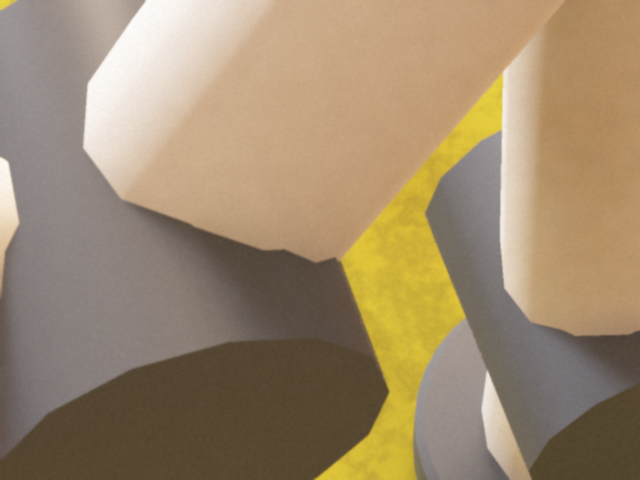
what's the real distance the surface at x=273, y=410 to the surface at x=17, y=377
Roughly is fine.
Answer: Roughly 0.07 metres
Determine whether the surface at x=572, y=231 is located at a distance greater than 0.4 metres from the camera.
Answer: Yes
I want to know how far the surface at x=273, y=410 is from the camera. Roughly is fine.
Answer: Roughly 0.49 metres
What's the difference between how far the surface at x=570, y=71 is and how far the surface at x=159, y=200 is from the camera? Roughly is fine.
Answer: Roughly 0.07 metres
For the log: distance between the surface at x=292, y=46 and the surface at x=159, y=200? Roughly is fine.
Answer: Roughly 0.05 metres
